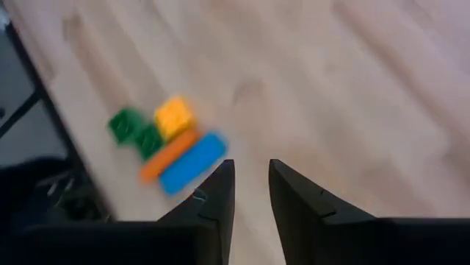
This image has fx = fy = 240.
- approach-axis distance from the gripper tips to the blue bar seen at [190, 163]: 4.4 in.
- the yellow cube left/right from fingers: Left 2.7 in.
- the yellow cube distance along gripper axis: 5.1 in.
- the orange bar seen at [168, 156] forward separation from the jaw tips along the gripper's pointing direction: 4.5 in.
